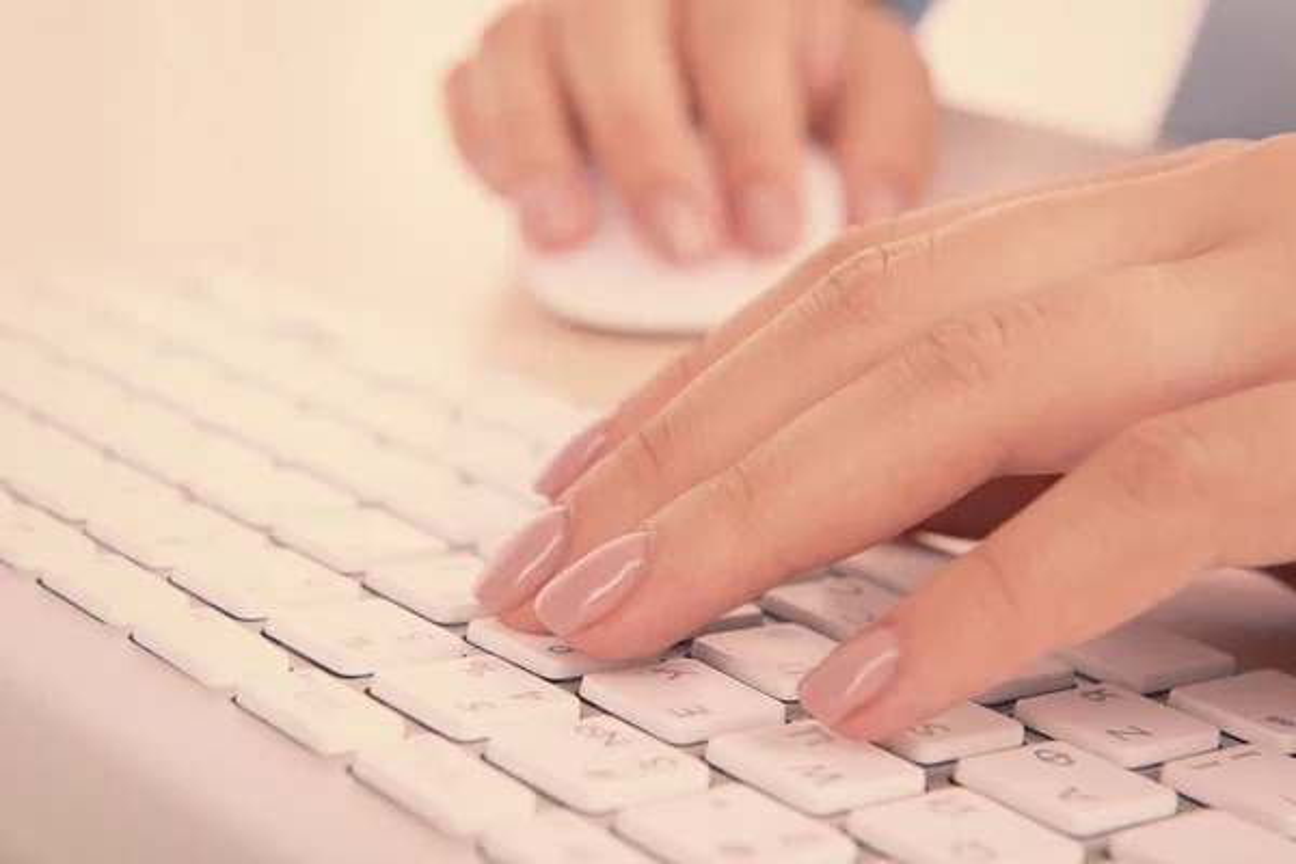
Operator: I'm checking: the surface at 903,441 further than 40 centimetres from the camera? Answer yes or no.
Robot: no
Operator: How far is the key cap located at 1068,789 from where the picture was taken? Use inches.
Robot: about 8.6 inches
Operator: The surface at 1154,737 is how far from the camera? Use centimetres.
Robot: about 23.0 centimetres
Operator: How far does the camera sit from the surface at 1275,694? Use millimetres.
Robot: about 243 millimetres
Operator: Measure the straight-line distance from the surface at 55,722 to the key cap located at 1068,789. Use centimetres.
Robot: about 8.4 centimetres
